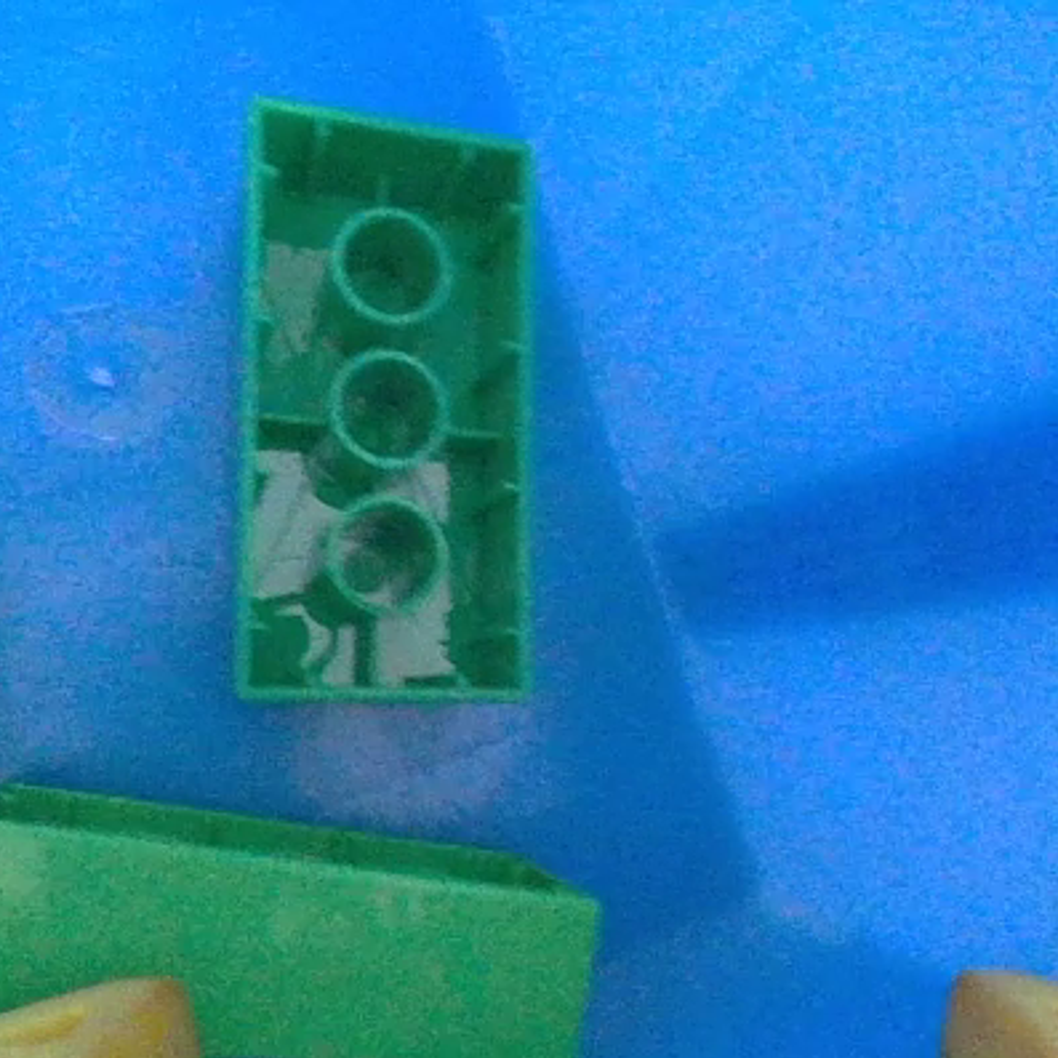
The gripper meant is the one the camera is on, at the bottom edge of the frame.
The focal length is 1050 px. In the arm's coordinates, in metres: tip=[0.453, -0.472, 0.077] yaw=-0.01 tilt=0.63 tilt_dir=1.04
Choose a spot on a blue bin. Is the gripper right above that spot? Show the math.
Blue bin: pixel (966, 334)
Spot straight below the gripper: (515, 997)
Offset right in the image ~ 0.042 m
Offset up in the image ~ 0.066 m
Image right, in the arm's axes = (cos(yaw), sin(yaw)) = (cos(-0.01), sin(-0.01)) = (1.000, -0.010)
Image up, in the arm's axes = (-sin(yaw), cos(yaw)) = (0.010, 1.000)
Move = offset right * image right + offset up * image up = 0.042 * (1.000, -0.010) + 0.066 * (0.010, 1.000) = (0.043, 0.066) m
Goal = tip + move = (0.453, -0.472) + (0.043, 0.066) = (0.496, -0.406) m
Distance to move = sqrt(0.043**2 + 0.066**2) = 0.079 m
Lined up (within 0.02 m)? 0.079 >= 0.02, so no
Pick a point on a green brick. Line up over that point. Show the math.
Green brick: pixel (385, 379)
Spot straight below the gripper: (515, 997)
Offset right in the image ~ -0.012 m
Offset up in the image ~ 0.067 m
Image right, in the arm's axes = (cos(yaw), sin(yaw)) = (cos(-0.01), sin(-0.01)) = (1.000, -0.010)
Image up, in the arm's axes = (-sin(yaw), cos(yaw)) = (0.010, 1.000)
Move = offset right * image right + offset up * image up = -0.012 * (1.000, -0.010) + 0.067 * (0.010, 1.000) = (-0.011, 0.067) m
Goal = tip + move = (0.453, -0.472) + (-0.011, 0.067) = (0.442, -0.405) m
Distance to move = sqrt((-0.011)**2 + 0.067**2) = 0.068 m
Lined up already (within 0.02 m)? 0.068 >= 0.02, so no
